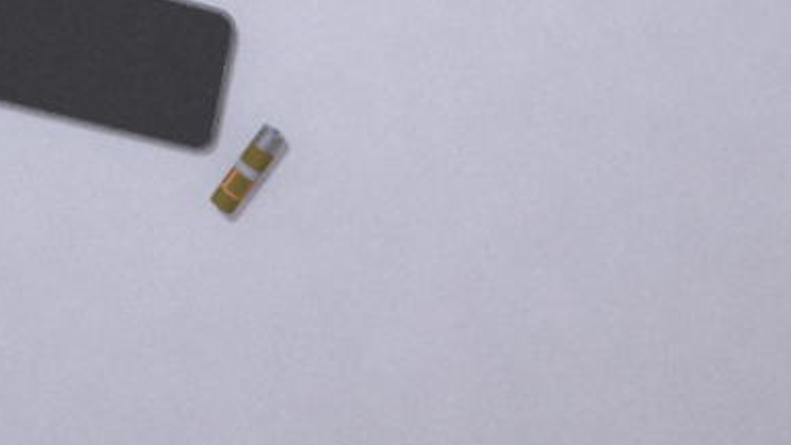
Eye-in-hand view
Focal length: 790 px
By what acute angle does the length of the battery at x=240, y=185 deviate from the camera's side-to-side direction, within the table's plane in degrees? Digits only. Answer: 51
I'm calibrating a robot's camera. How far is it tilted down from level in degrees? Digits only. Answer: 71
